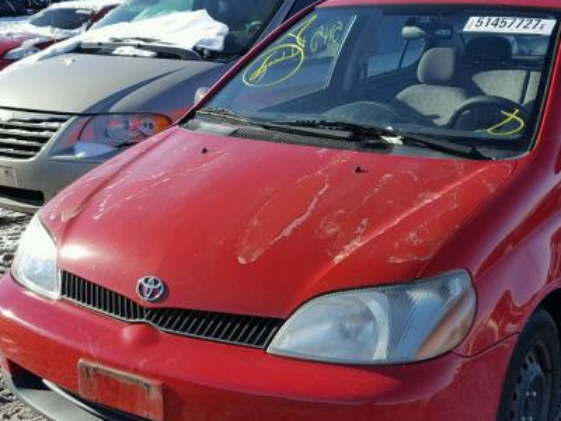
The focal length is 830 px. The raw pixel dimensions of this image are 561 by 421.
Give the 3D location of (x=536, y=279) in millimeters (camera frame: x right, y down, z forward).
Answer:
(816, 222, 2595)

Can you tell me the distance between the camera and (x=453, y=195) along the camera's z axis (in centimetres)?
268

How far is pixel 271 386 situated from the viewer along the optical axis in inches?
90.1

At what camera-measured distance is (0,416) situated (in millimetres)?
3479

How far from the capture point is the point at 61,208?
3.12m

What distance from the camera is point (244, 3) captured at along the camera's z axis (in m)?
6.14

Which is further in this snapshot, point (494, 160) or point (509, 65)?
point (509, 65)

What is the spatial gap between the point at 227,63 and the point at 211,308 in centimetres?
339

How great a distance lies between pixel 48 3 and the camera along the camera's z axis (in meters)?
40.8

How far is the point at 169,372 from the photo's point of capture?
2.40m

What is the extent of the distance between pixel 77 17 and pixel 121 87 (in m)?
4.67

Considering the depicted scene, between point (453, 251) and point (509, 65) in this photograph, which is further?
point (509, 65)

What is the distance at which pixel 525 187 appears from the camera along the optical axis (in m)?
2.72

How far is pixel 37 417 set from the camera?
345 cm

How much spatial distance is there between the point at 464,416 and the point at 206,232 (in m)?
0.99

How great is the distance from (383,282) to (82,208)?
1.23 meters

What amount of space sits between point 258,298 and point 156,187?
2.70 ft

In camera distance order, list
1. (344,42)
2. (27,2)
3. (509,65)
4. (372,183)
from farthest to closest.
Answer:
(27,2) → (344,42) → (509,65) → (372,183)

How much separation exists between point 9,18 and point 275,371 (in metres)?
37.9

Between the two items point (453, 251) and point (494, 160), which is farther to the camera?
point (494, 160)

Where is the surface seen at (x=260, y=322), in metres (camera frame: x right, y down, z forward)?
(-0.06, 0.32, 2.41)

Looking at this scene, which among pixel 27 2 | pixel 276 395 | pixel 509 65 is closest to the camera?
pixel 276 395

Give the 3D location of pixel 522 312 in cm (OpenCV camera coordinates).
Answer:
(75, 31, 252)
